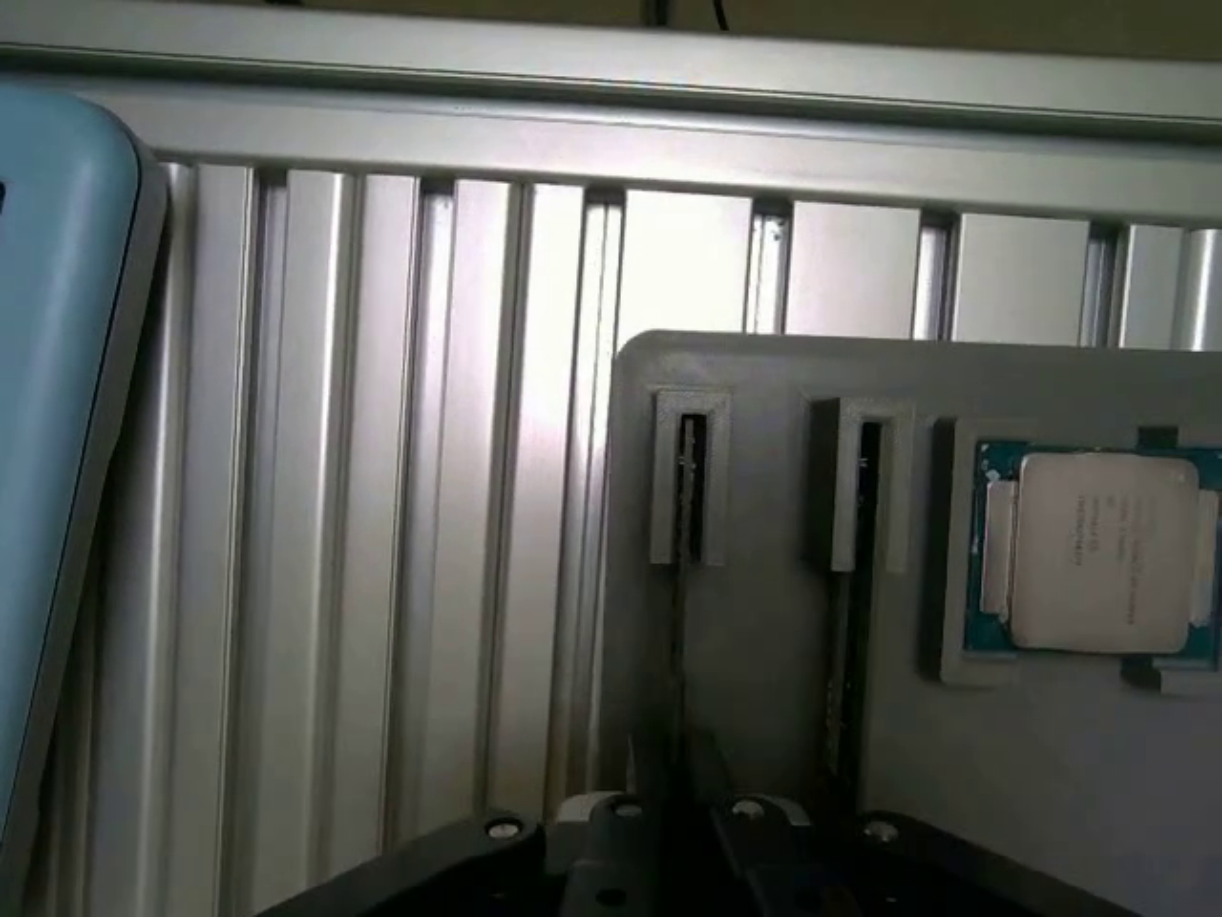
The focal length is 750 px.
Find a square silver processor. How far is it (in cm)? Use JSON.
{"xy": [1096, 554], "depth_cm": 15.9}
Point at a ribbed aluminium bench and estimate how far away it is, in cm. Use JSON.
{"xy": [382, 535], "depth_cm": 18.1}
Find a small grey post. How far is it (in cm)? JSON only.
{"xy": [690, 478], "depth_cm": 15.4}
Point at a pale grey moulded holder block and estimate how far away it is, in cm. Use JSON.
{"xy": [766, 652], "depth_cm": 17.4}
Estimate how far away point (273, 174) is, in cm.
18.0
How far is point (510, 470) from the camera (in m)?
0.18
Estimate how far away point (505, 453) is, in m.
0.18
